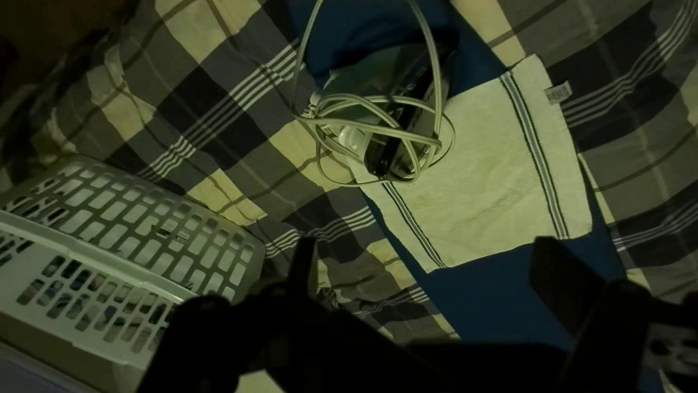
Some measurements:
Prompt: Distance, the surface at (192, 16) to the iron near (398, 109)? Reply in plain English.
Response: From the surface at (192, 16) to the iron near (398, 109) it is 406 millimetres.

Prompt: Compare the depth of the iron near (398, 109) and the surface at (74, 182); which is closer to the camera? Reply in plain English.
Response: Between the surface at (74, 182) and the iron near (398, 109), the nearer to the camera turns out to be the iron near (398, 109).

Prompt: Say the depth of the surface at (521, 164). Reply in plain English.
Response: The estimated depth of the surface at (521, 164) from the camera is 578 millimetres.

Prompt: Judge whether the surface at (668, 130) lies more than 400 millimetres away from the camera.
Response: yes

Prompt: whats closer to the camera the surface at (246, 183) or the surface at (674, 101)
Reply in plain English.
Response: Out of the surface at (246, 183) and the surface at (674, 101), closest to the camera is the surface at (674, 101).

Prompt: Taking depth into account, what's the distance between the surface at (246, 183) and the surface at (674, 101)? Reply in plain English.
Response: Measured point to point, the surface at (246, 183) and the surface at (674, 101) are 693 millimetres apart.

Prompt: Find the depth of the surface at (192, 16). Reply in plain English.
Response: Along the camera's viewing axis, the surface at (192, 16) is 586 millimetres out.

Prompt: depth from camera for the surface at (548, 339)
Reply in plain English.
Response: Relative to the camera, the surface at (548, 339) sits at a depth of 830 millimetres.

